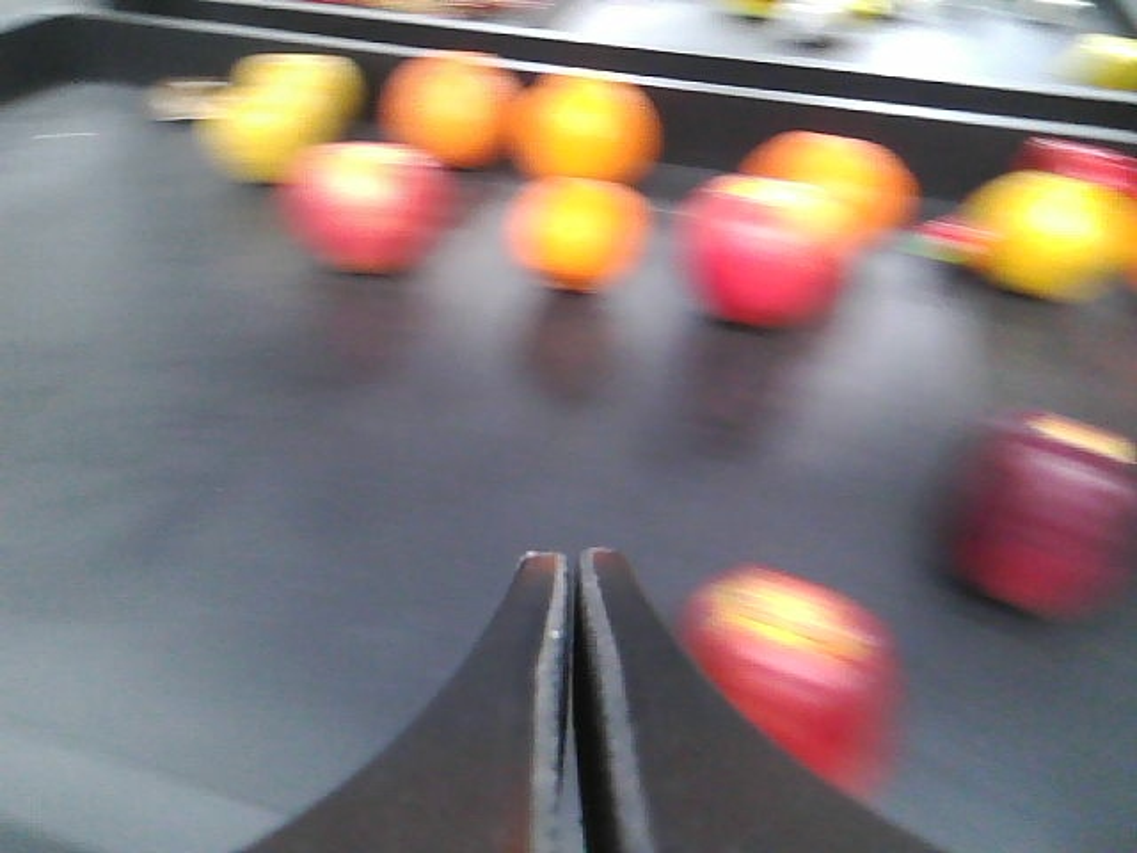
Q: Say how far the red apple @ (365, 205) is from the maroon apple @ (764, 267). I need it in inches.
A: The red apple @ (365, 205) and the maroon apple @ (764, 267) sit about 10.6 inches from each other.
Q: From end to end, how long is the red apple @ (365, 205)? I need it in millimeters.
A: The object referred to as the red apple @ (365, 205) is roughly 137 millimeters long.
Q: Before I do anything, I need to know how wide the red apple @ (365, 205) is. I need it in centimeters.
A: Width-wise, the red apple @ (365, 205) comes in at 8.9 centimeters.
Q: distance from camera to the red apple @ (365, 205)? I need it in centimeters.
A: The range from the camera to the red apple @ (365, 205) is 59.9 centimeters.
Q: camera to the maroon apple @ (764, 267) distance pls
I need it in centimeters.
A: The maroon apple @ (764, 267) sits 55.1 centimeters from the camera.
